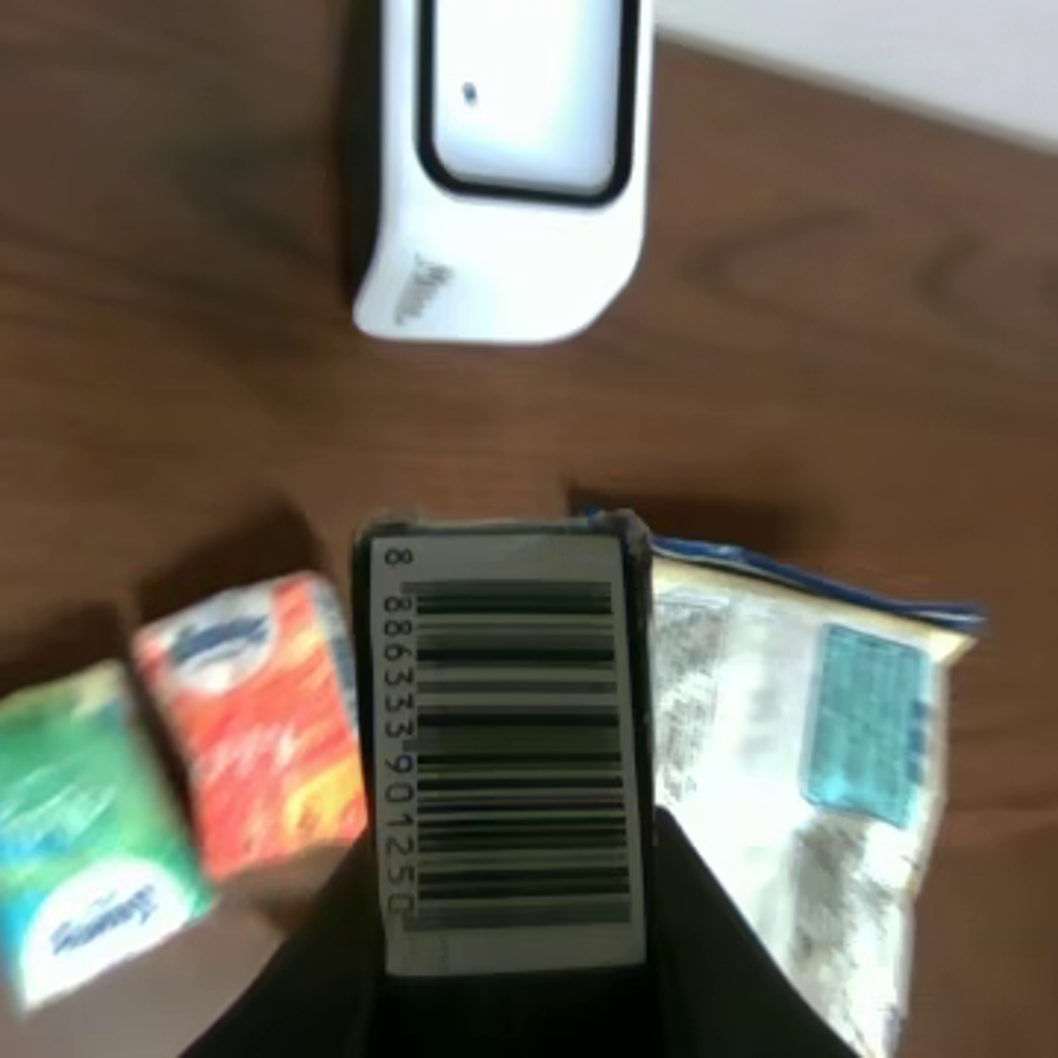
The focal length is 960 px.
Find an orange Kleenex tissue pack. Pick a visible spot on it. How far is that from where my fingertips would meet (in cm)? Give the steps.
Where the fingertips would meet: at (490, 869), depth ≈ 9.5 cm
Orange Kleenex tissue pack: at (248, 674), depth ≈ 26.1 cm
Forward = object depth - fingertip depth = 26.1 - 9.5 = 16.6 cm
Right of the fingertips ≈ -6.8 cm
Down from the fingertips ≈ 0.5 cm
Total distance = √(forward² + right² + down²) = √(16.6² + (-6.8)² + 0.5²) = 17.9 cm
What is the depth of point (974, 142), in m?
0.485
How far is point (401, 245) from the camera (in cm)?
28.0
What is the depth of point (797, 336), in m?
0.412
